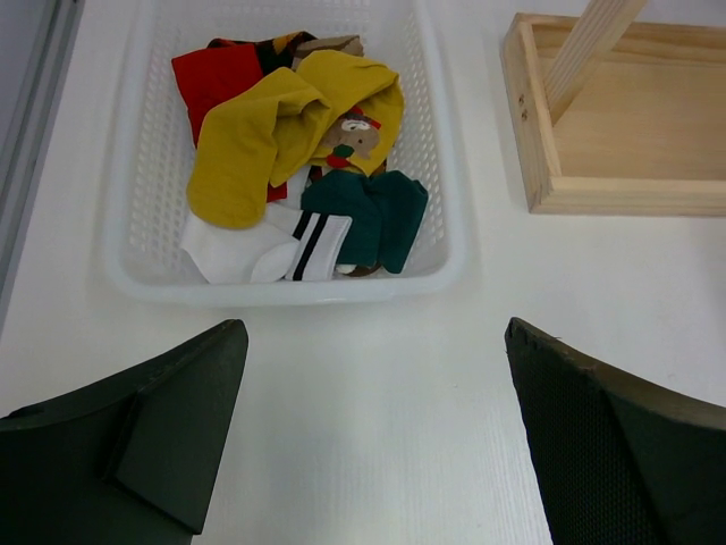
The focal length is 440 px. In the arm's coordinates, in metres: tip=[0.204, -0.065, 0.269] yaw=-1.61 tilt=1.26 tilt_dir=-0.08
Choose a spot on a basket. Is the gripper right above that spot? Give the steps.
Basket: pixel (148, 266)
Where the gripper would land: (342, 407)
Gap right in the picture ≈ -0.155 m
Gap up in the picture ≈ 0.094 m
Picture right, in the arm's axes = (cos(yaw), sin(yaw)) = (cos(-1.61), sin(-1.61)) = (-0.039, -0.999)
Picture up, in the arm's axes = (-sin(yaw), cos(yaw)) = (0.999, -0.039)
Move = gap right * picture right + gap up * picture up = -0.155 * (-0.039, -0.999) + 0.094 * (0.999, -0.039) = (0.100, 0.151) m
Goal = tip + move = (0.204, -0.065) + (0.100, 0.151) = (0.304, 0.086) m
Length of the move = sqrt(0.100^2 + 0.151^2) = 0.181 m
Lined up (within 0.02 m)? 0.181 >= 0.02, so no
